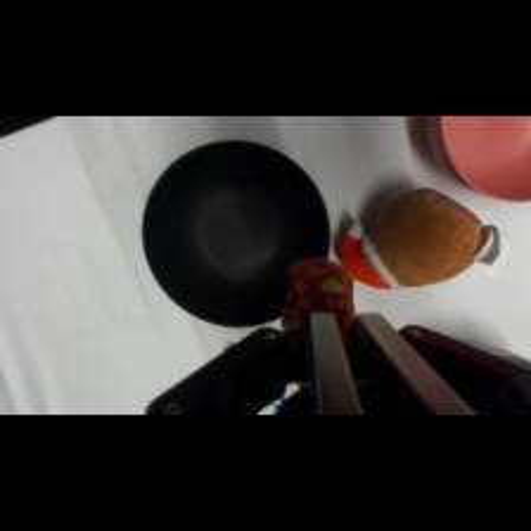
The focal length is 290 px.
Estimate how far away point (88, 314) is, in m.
0.34
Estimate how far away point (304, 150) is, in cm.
30.5
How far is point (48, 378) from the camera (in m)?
0.36
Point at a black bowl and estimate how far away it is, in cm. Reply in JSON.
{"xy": [226, 224], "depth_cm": 31.8}
